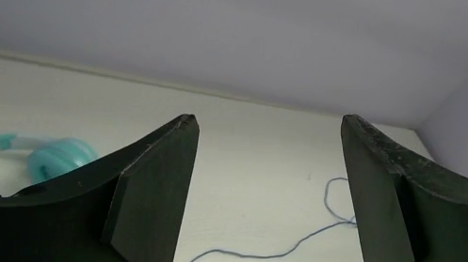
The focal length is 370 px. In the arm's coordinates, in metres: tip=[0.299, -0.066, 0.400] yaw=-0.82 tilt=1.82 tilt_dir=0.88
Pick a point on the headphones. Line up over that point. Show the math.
Headphones: pixel (55, 157)
Where the gripper would land: below the picture
Gap right in the picture ≈ -0.131 m
Gap up in the picture ≈ 0.186 m
Picture right, in the arm's axes = (cos(yaw), sin(yaw)) = (cos(-0.82), sin(-0.82)) = (0.682, -0.731)
Picture up, in the arm's axes = (-sin(yaw), cos(yaw)) = (0.731, 0.682)
Move = gap right × picture right + gap up × picture up = -0.131 × (0.682, -0.731) + 0.186 × (0.731, 0.682) = (0.047, 0.223) m
Goal = tip + move = (0.299, -0.066) + (0.047, 0.223) = (0.346, 0.157) m
Distance to move = √(0.047² + 0.223²) = 0.228 m
Lined up already (within 0.02 m)? 0.228 ≥ 0.02, so no
